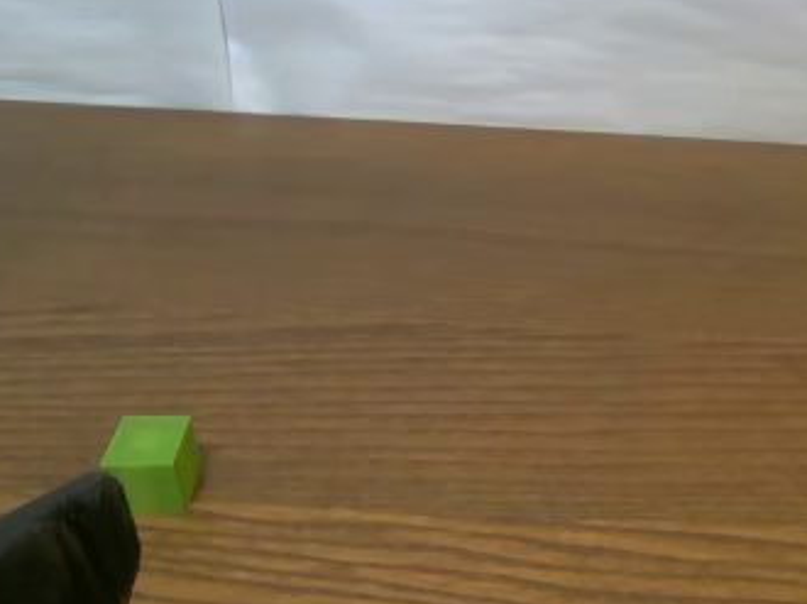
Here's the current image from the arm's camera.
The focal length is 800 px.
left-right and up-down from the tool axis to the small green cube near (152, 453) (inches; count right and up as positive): -5.5, -4.8
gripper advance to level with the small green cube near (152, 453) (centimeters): 15.1
